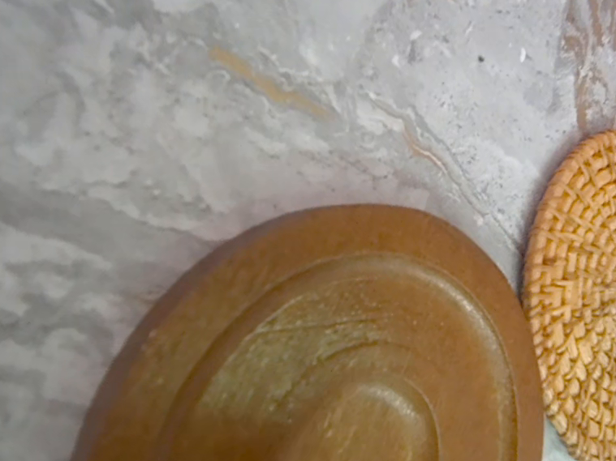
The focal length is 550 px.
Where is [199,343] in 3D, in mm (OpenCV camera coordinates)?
(-17, 18, 101)

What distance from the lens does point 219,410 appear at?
103 mm

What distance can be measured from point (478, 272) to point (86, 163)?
0.08m

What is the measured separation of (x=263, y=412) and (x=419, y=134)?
7.1 centimetres

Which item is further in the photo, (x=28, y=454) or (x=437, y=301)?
(x=437, y=301)

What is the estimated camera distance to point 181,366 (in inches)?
3.93

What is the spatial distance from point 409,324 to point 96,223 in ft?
0.20

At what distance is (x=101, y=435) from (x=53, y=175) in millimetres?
40

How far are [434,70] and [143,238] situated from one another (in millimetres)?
79

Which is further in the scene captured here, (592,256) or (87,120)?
(592,256)

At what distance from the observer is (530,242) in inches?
5.84

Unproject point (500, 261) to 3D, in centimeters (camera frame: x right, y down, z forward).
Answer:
(5.5, 0.8, 14.7)

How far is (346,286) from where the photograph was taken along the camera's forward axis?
111 mm

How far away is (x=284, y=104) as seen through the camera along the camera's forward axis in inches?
4.73

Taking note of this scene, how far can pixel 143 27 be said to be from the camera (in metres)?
0.11

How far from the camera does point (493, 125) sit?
14.7cm

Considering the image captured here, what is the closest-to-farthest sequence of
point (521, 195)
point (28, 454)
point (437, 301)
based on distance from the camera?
1. point (28, 454)
2. point (437, 301)
3. point (521, 195)

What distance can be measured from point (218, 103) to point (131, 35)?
18mm

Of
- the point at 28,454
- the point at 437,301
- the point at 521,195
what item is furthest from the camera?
the point at 521,195

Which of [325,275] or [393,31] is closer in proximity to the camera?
[325,275]

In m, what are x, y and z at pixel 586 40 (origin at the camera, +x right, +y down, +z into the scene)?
(0.092, -0.060, 0.166)

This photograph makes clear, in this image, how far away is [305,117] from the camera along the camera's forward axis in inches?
4.81

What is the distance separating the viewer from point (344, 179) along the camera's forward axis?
12.6cm
